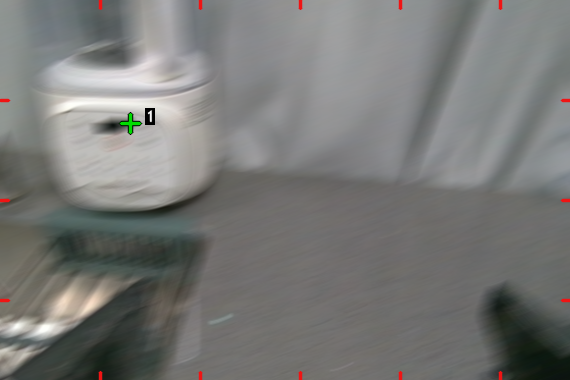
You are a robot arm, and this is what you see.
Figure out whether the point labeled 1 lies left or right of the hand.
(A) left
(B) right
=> A
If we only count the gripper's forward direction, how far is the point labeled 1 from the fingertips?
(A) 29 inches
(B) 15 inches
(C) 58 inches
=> B
